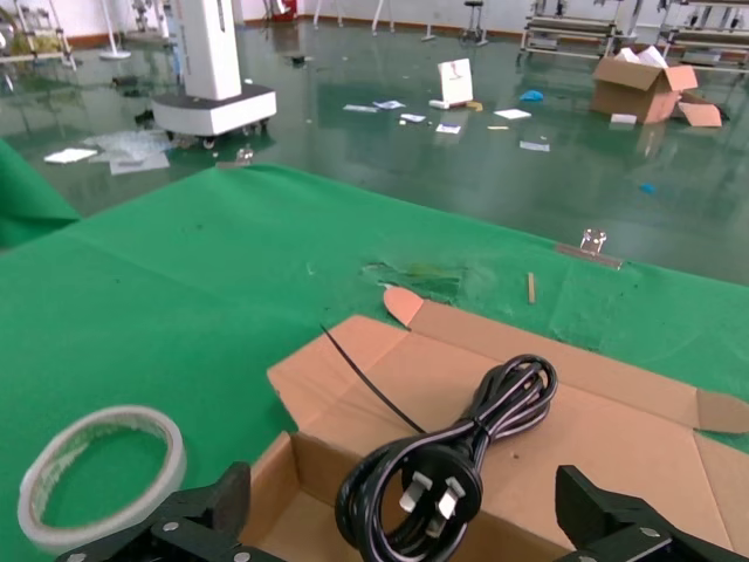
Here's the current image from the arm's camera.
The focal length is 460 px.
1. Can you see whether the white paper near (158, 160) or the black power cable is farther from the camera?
the white paper
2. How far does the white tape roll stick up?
approx. 1.5 cm
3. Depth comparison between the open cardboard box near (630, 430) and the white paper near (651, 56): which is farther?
the white paper
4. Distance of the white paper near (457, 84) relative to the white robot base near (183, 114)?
approx. 216.2 cm
